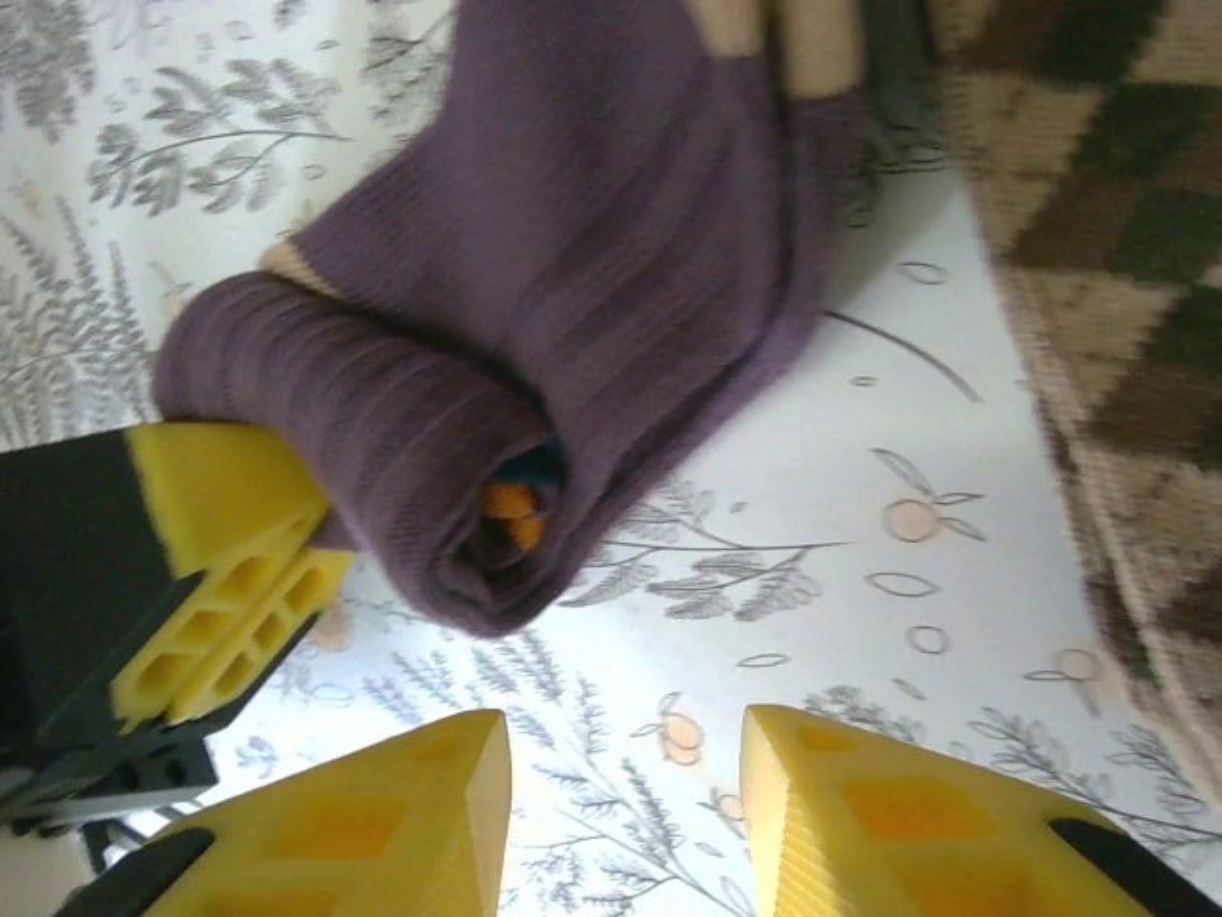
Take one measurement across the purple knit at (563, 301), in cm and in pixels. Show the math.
Actual size: about 8.2 cm
Edge pixels: (400, 153), (709, 433)
Apparent size = sqrt((709 - 400)^2 + (433 - 153)^2) = 417 px
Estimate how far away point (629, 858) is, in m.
0.188
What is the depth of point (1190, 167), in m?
0.088
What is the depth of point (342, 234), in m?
0.149
